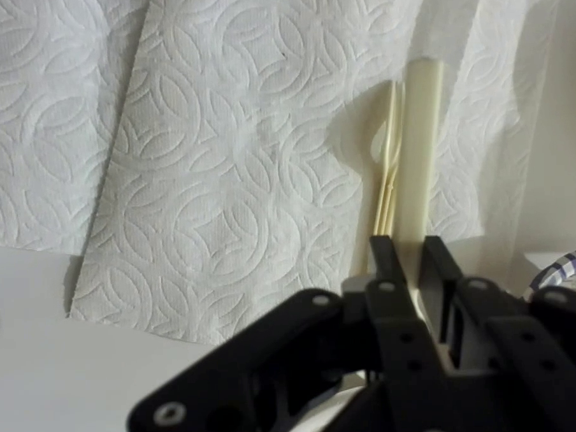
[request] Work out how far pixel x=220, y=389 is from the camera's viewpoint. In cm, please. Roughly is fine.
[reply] 9
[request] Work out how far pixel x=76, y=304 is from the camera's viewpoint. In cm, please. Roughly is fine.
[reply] 26
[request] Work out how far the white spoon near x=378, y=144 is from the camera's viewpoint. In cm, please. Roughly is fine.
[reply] 28
